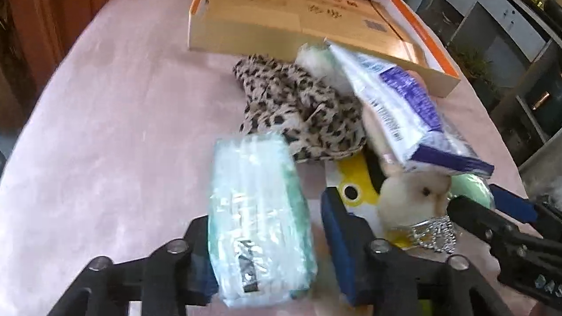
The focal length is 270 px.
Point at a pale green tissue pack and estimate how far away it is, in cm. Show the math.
Pixel: (257, 214)
Endpoints: (207, 228), (310, 213)
Size in the image = √((310 - 207)² + (228 - 213)²) = 104 px
Real size ≈ 3.6 cm
Distance = focal length · real size / size in the image = 270 · 3.6 / 104 = 9.3 cm
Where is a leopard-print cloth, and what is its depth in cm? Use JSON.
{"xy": [301, 108], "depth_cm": 16.0}
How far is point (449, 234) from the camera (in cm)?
11.9
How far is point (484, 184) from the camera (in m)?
0.16
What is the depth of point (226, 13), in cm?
25.8
